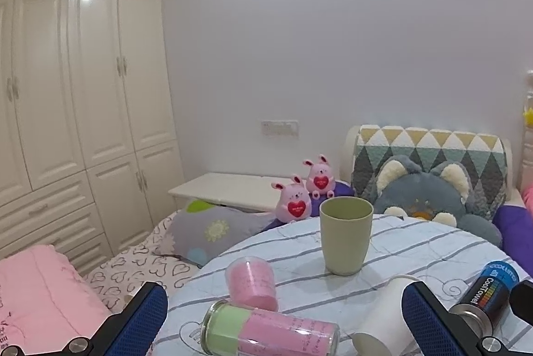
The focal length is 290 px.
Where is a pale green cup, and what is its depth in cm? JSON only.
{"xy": [341, 245], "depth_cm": 39.5}
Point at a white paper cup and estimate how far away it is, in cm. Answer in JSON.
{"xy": [382, 337], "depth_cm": 24.0}
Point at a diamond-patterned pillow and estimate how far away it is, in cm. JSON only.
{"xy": [479, 153], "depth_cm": 92.5}
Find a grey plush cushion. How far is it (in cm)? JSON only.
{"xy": [202, 230], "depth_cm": 127.3}
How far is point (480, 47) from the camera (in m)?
0.869
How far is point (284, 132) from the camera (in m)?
1.573
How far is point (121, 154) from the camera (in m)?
1.721
